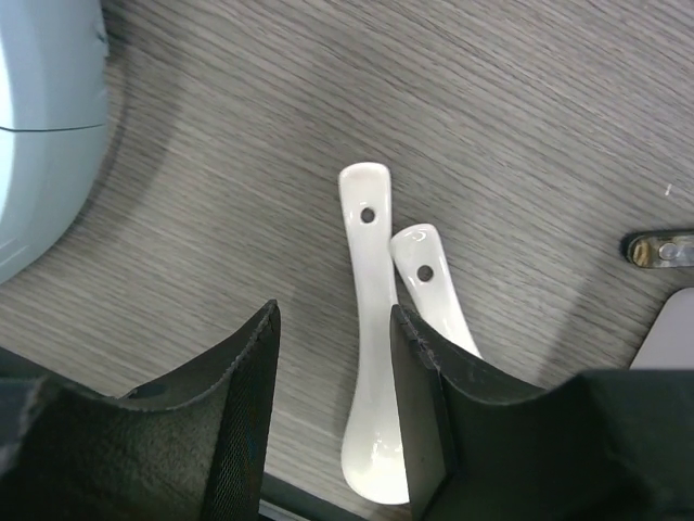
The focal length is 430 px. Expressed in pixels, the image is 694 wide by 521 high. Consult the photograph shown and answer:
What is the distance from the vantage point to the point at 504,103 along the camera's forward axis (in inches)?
5.71

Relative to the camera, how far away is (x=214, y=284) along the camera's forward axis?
0.529ft

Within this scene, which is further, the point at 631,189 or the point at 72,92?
the point at 631,189

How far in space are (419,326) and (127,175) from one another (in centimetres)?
11.7

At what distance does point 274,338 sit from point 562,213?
11.0cm

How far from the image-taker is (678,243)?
14.5cm

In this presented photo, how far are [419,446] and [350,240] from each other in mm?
76

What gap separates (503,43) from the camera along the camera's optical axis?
141 mm

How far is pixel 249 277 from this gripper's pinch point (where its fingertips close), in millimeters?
37

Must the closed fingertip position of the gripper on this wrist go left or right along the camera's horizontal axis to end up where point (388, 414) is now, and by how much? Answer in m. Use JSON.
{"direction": "right", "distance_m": 0.019}

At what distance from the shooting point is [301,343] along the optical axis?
0.165 metres

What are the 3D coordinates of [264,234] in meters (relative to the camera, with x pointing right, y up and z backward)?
(-0.031, 0.010, -0.157)

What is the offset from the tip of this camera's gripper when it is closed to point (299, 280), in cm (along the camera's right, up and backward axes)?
(-1.5, 1.2, -1.1)

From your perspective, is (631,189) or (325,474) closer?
(631,189)

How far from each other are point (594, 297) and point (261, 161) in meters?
0.133

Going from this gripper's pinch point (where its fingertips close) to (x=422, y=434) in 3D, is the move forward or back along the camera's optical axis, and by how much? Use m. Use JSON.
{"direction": "back", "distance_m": 0.053}

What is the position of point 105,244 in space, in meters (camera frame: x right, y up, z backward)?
(-0.091, 0.007, -0.159)

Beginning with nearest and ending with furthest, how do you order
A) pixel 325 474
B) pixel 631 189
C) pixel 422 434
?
1. pixel 422 434
2. pixel 631 189
3. pixel 325 474

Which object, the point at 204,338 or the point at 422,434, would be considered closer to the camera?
the point at 422,434

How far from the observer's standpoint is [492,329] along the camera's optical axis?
0.530 feet

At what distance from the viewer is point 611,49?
0.461 ft

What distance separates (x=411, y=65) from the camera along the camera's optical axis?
143 millimetres

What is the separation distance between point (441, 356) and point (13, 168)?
11.6cm

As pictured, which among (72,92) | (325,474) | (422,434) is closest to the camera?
(422,434)

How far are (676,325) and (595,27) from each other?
0.347ft

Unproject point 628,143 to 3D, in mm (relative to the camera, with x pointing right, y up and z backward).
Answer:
(98, 41, -146)

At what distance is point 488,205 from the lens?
0.152 meters
